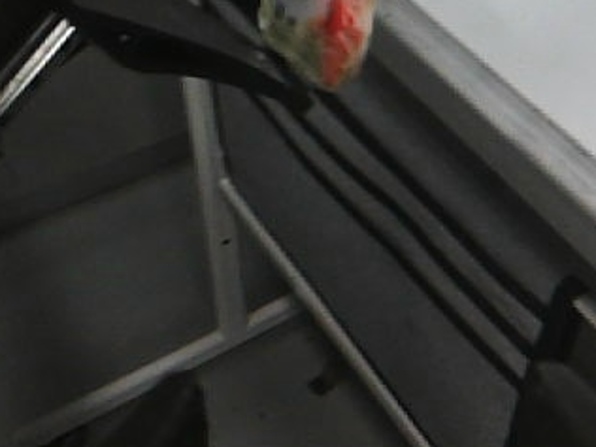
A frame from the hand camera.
### At what distance from the camera does the surface at column 517, row 398 appear?
Options: 29.3 centimetres | 103.0 centimetres | 192.9 centimetres | 55.0 centimetres
55.0 centimetres

### I need to know: is the surface at column 242, row 314 nearer the camera than the surface at column 572, row 234 is?
Options: No | Yes
No

### Find which of the surface at column 166, row 212 and the surface at column 248, row 283 lies farther from the camera.
Options: the surface at column 248, row 283 | the surface at column 166, row 212
the surface at column 166, row 212

### Camera-to-surface at column 504, row 212 range?
Options: 48.2 centimetres | 33.9 centimetres | 23.9 centimetres
48.2 centimetres

